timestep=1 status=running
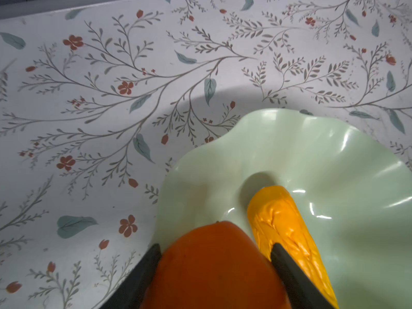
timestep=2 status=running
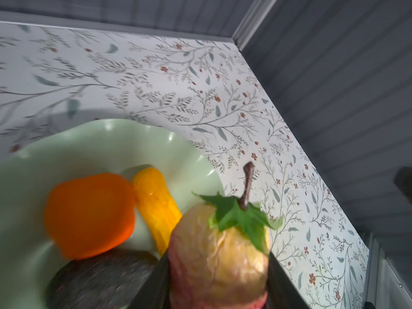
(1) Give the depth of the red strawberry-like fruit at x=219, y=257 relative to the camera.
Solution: 67 mm
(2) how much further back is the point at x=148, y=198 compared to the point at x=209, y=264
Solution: 133 mm
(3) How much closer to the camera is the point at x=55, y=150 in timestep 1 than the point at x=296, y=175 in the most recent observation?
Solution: 262 mm
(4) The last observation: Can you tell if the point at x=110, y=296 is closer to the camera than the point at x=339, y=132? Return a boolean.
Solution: True
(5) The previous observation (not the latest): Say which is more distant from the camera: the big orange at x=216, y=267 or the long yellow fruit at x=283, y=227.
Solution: The long yellow fruit
